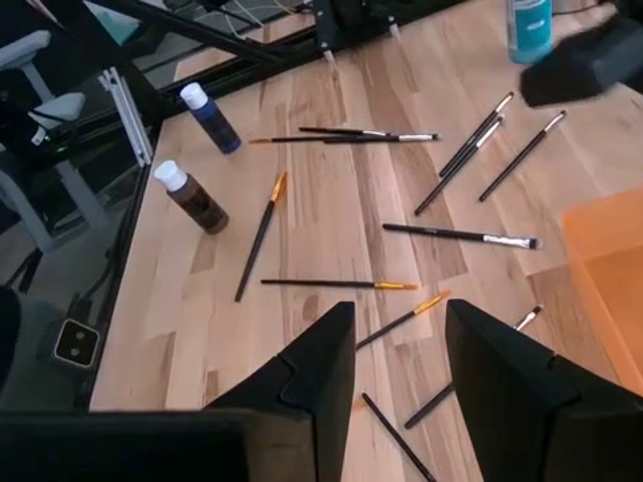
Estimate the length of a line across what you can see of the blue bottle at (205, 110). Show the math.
Real size ≈ 10.3 cm
Edge pixels: (186, 85), (235, 151)
Size in pixels = sqrt((235 - 186)^2 + (151 - 85)^2) = 82 px
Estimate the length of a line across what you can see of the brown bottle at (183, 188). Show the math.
Real size ≈ 10.2 cm
Edge pixels: (160, 165), (223, 228)
Size in pixels = sqrt((223 - 160)^2 + (228 - 165)^2) = 89 px
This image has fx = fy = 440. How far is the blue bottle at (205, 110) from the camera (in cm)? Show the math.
Depth = focal length * real size / size in pixels = 440 * 10.3 / 82 = 55.3 cm
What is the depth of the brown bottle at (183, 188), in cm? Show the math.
Depth = focal length * real size / size in pixels = 440 * 10.2 / 89 = 50.4 cm
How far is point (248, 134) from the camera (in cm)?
62.5
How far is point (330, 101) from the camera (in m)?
0.608
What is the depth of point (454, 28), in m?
0.614
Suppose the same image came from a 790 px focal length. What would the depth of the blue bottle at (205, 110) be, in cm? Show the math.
Depth = focal length * real size / size in pixels = 790 * 10.3 / 82 = 99.2 cm
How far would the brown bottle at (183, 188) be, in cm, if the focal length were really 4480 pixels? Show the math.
Depth = focal length * real size / size in pixels = 4480 * 10.2 / 89 = 513.4 cm
